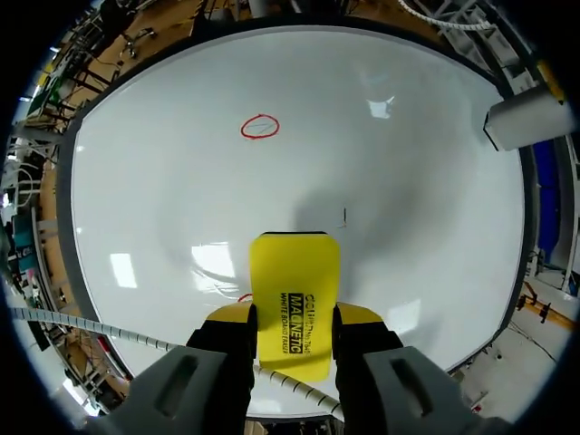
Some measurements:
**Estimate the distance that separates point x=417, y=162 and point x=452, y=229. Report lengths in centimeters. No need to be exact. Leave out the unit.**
9

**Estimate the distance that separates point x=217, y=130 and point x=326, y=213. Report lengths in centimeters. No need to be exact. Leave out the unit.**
13

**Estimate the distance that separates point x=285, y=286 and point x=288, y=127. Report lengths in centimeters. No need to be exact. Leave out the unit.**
14

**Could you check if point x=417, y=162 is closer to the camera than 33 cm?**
yes

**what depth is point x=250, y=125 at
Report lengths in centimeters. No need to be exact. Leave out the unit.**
16

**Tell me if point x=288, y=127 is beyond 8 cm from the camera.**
yes

